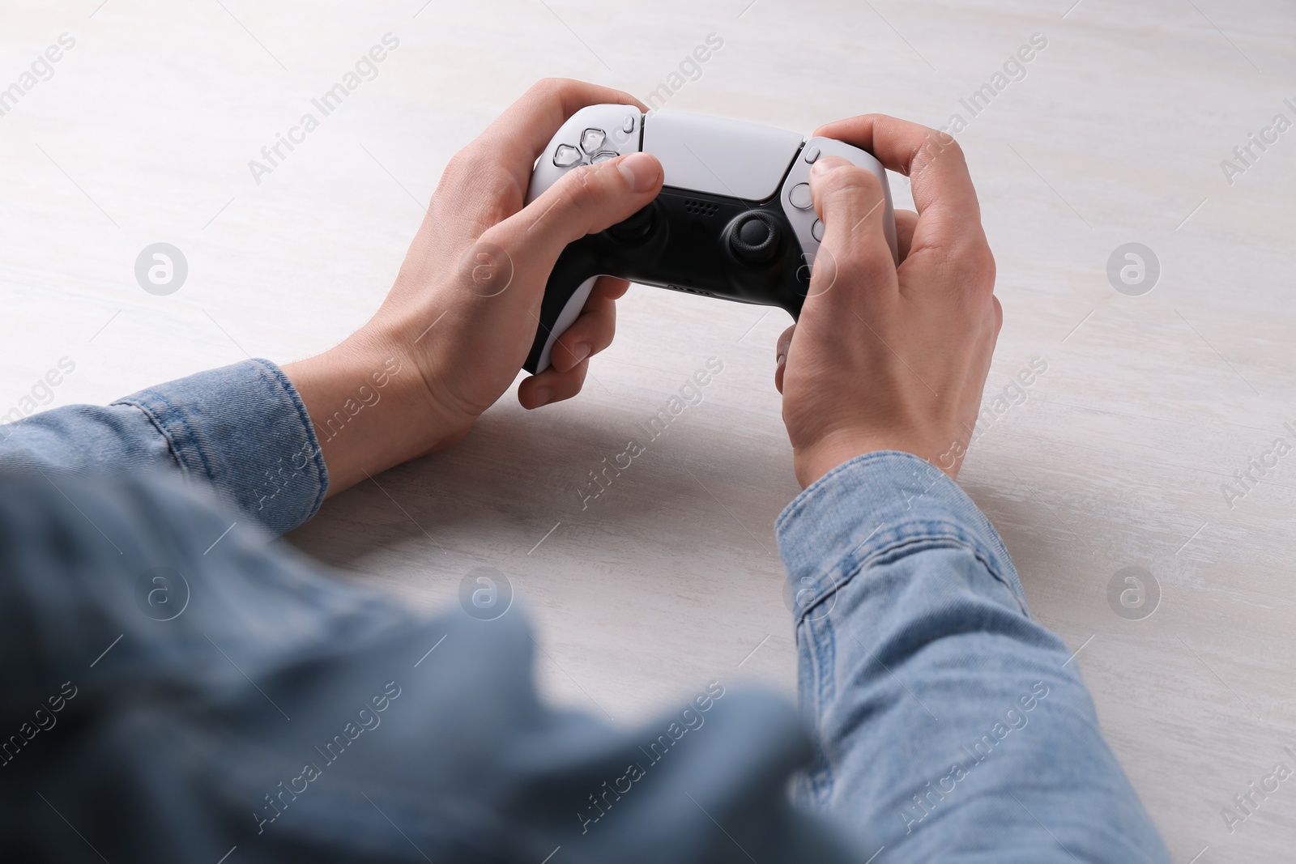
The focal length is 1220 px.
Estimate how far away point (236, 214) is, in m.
0.619
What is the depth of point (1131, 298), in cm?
56.7
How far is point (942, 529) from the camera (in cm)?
39.1
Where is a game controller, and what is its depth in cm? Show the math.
Position in the image: (693, 211)
Edges: (528, 201), (888, 185)
Span in pixels = sqrt((888 - 528)**2 + (201 - 185)**2) = 360 px
Actual span ~ 15.0 cm
Distance = focal length * actual span / span in pixels = 1220 * 15.0 / 360 = 50.8 cm
